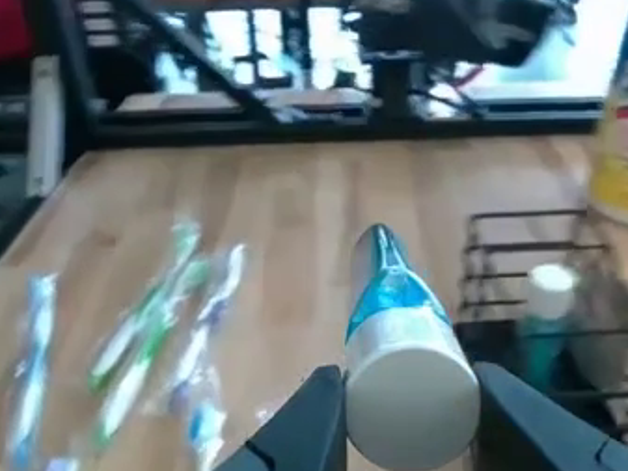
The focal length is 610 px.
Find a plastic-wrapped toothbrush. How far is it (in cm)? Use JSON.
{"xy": [187, 231], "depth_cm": 54.6}
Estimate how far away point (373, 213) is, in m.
0.573
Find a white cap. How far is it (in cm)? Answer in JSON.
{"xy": [552, 289], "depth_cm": 30.5}
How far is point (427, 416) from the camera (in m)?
0.096
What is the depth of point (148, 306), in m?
0.456
